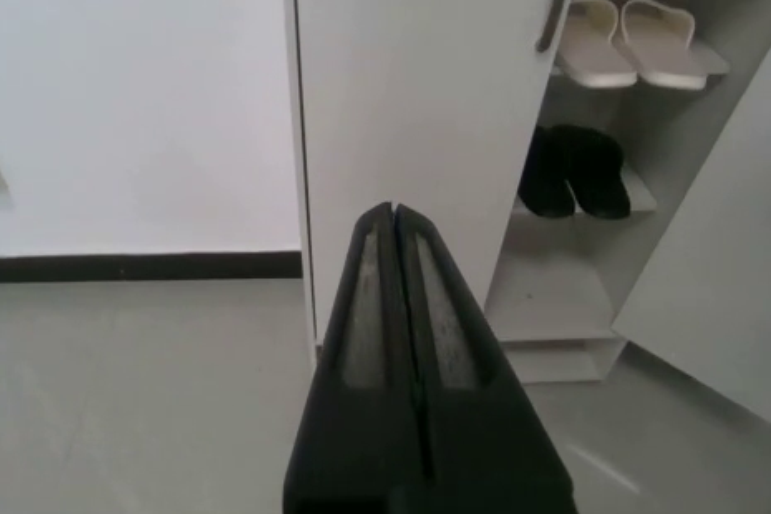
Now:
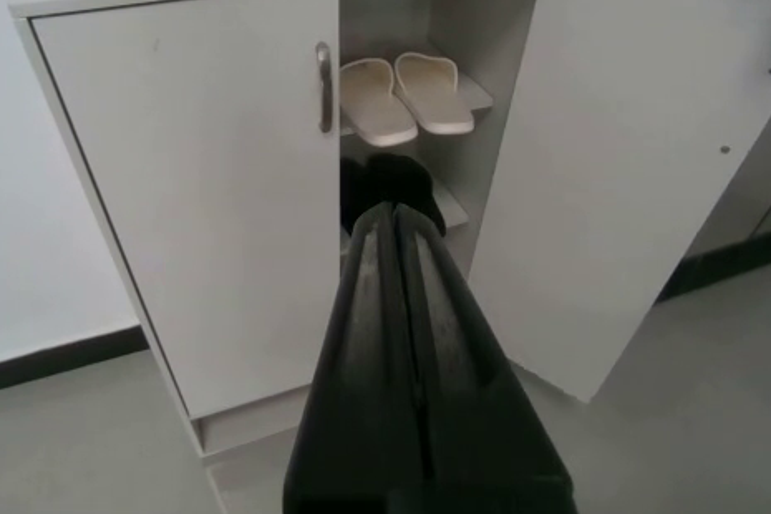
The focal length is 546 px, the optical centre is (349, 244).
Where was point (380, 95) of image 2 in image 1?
[597, 43]
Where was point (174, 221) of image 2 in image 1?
[366, 120]
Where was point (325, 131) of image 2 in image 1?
[541, 51]
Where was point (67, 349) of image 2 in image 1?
[215, 258]
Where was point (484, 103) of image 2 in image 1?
[718, 69]
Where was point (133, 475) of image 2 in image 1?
[250, 387]
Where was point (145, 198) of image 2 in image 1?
[347, 87]
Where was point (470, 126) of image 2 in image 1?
[700, 84]
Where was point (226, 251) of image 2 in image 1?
[405, 166]
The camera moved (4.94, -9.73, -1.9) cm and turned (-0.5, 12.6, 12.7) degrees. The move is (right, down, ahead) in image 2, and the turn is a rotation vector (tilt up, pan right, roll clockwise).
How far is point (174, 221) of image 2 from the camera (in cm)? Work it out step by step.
Same point in image 1: (366, 120)
Lens distortion: small
Corrected for the turn = (366, 120) rotated by (0.5, -12.6, -12.7) degrees = (216, 125)
Parallax in y = 125 - 221 = -96 px
Pixels from centre = 125 - 244 = -119 px
Depth = (focal length · move down - pixels from centre · move ahead) / parallax = (546 · (-9.73) - (-119) · (-1.9)) / (-96) = (-5312.58 - 226.1) / (-96) = -5538.68 / (-96) = 57.7 cm
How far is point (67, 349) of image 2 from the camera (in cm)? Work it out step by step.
Same point in image 1: (215, 258)
Lens distortion: small
Corrected for the turn = (215, 258) rotated by (0.5, -12.6, -12.7) degrees = (86, 300)
Parallax in y = 300 - 349 = -49 px
Pixels from centre = 300 - 244 = 56 px
Depth = (focal length · move down - pixels from centre · move ahead) / parallax = (546 · (-9.73) - 56 · (-1.9)) / (-49) = (-5312.58 - (-106.4)) / (-49) = -5206.18 / (-49) = 106.2 cm
